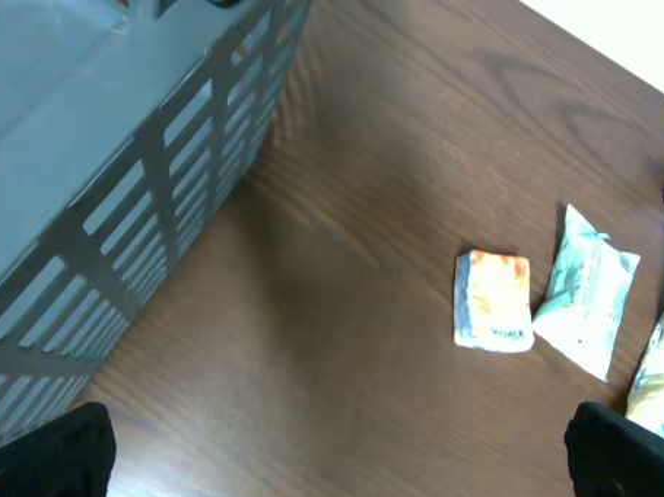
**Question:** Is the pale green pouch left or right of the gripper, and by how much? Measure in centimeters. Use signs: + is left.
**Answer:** -18.6

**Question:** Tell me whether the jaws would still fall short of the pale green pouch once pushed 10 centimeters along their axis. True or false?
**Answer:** true

